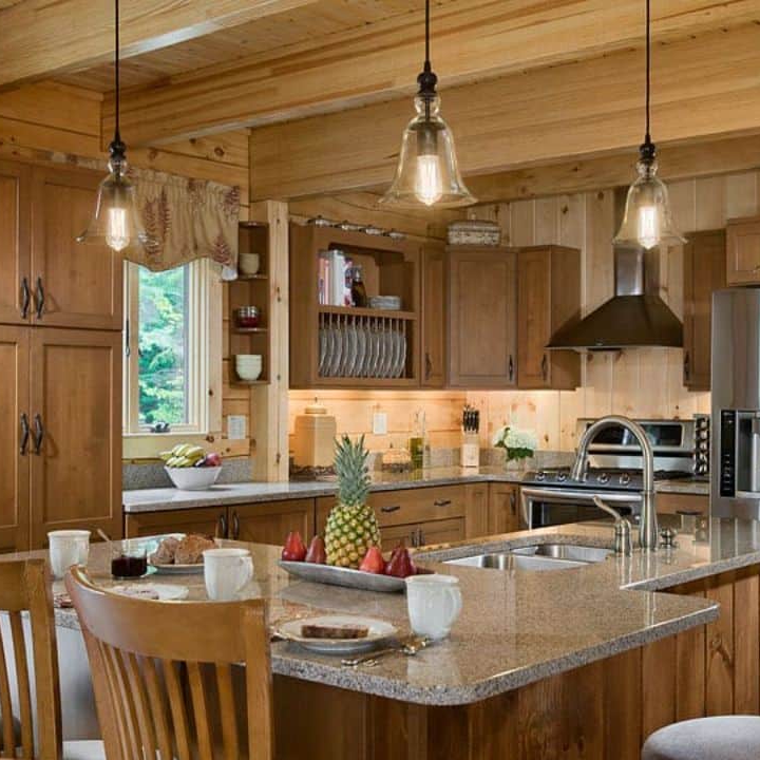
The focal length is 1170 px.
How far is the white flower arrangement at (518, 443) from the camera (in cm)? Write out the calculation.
Edge pixels: (493, 443), (536, 443)
Actual size ≈ 25.8 cm
Size in pixels = 536 − 493 = 43 px
Distance = focal length × actual size ÷ size in pixels = 1170 × 25.8 ÷ 43 = 702.0 cm
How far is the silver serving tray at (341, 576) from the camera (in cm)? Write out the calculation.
Edge pixels: (281, 567), (405, 587)
Actual size ≈ 28.5 cm
Size in pixels = √((405 − 281)² + (587 − 567)²) = 126 px
Distance = focal length × actual size ÷ size in pixels = 1170 × 28.5 ÷ 126 = 264.6 cm
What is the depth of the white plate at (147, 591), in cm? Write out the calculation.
Edge pixels: (106, 588), (188, 595)
Actual size ≈ 17.8 cm
Size in pixels = √((188 − 106)² + (595 − 588)²) = 82 px
Distance = focal length × actual size ÷ size in pixels = 1170 × 17.8 ÷ 82 = 254.0 cm
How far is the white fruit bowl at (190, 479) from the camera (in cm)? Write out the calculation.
Edge pixels: (165, 470), (221, 469)
Actual size ≈ 25.0 cm
Size in pixels = √((221 − 165)² + (470 − 469)²) = 56 px
Distance = focal length × actual size ÷ size in pixels = 1170 × 25.0 ÷ 56 = 522.3 cm
